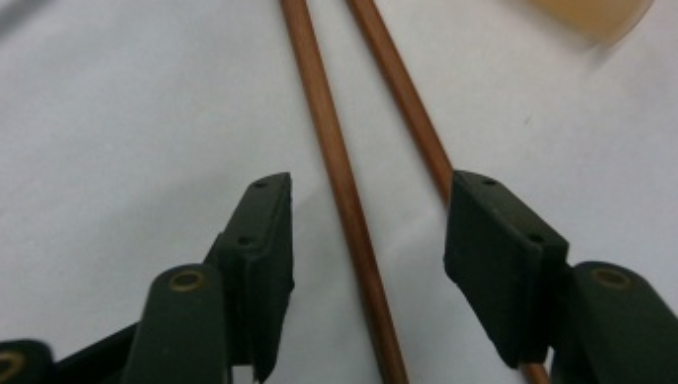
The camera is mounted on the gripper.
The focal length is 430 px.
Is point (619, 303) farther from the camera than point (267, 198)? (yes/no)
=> no
